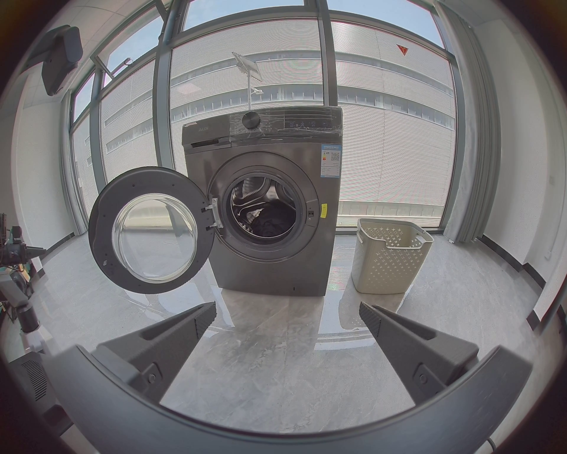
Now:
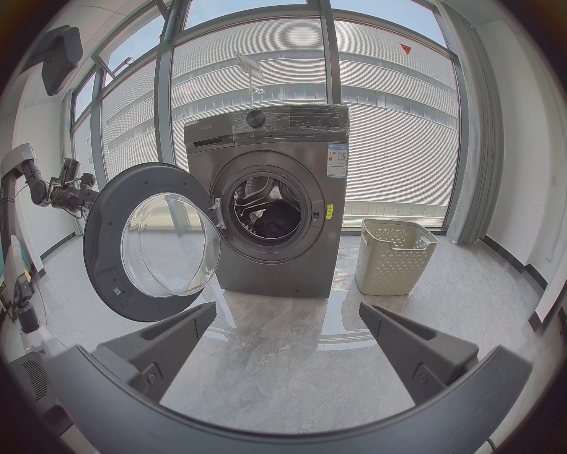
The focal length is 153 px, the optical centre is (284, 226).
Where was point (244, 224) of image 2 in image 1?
[241, 224]
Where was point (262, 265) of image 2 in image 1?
[259, 264]
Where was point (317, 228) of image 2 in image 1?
[312, 227]
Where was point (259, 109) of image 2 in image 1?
[255, 111]
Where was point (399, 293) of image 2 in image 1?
[395, 292]
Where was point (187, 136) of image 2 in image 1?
[185, 137]
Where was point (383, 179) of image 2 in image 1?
[379, 179]
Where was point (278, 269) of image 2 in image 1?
[274, 267]
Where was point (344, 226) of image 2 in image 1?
[340, 226]
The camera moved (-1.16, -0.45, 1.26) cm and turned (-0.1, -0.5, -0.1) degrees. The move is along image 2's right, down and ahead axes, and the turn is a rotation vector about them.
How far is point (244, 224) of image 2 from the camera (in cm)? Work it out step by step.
In image 1: (241, 224)
Lens distortion: small
With the camera's turn undone = (241, 224) rotated by (0.1, 0.5, 0.1) degrees = (242, 224)
Parallax in x = 242 − 244 = -2 px, too small to triangulate
Depth by eye ≈ 66.2 cm
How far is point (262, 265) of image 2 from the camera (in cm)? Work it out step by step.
In image 1: (259, 264)
Lens distortion: small
With the camera's turn undone = (259, 264) rotated by (0.1, 0.5, 0.1) degrees = (260, 264)
Parallax in x = 260 − 262 = -2 px, too small to triangulate
Depth by eye ≈ 67.5 cm
